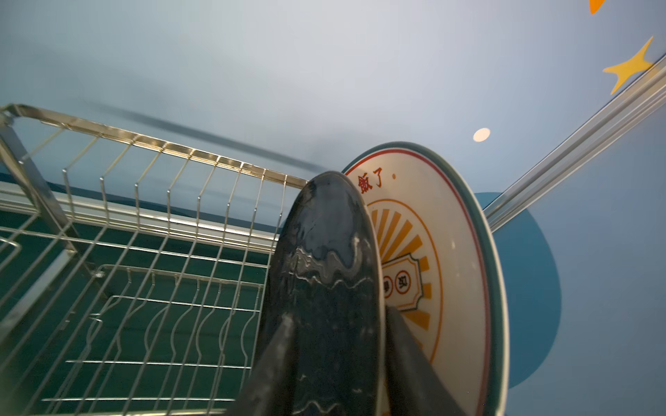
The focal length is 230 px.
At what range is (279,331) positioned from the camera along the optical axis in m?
0.081

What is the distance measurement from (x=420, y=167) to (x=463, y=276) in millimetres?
62

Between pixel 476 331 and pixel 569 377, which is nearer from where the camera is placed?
pixel 476 331

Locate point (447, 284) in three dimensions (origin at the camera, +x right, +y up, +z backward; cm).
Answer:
(5.2, -3.8, -10.6)

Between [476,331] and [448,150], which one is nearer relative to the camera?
[476,331]

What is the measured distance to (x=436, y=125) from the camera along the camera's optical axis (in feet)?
1.234

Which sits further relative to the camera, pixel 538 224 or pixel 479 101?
pixel 538 224

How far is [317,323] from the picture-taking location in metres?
0.111

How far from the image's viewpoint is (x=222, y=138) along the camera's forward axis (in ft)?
1.216

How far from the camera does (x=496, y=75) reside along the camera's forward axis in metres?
0.327

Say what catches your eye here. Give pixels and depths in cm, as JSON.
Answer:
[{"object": "black plate", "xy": [324, 252], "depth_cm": 12.3}]

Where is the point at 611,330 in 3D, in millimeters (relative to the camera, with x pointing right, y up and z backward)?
(398, -183, -334)

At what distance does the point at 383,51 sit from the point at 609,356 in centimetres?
50.5

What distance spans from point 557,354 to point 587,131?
1.135ft

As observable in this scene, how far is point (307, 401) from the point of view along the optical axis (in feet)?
0.320

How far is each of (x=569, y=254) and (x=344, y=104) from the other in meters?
0.448

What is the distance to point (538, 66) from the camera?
321 millimetres

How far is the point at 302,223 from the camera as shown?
0.537 ft
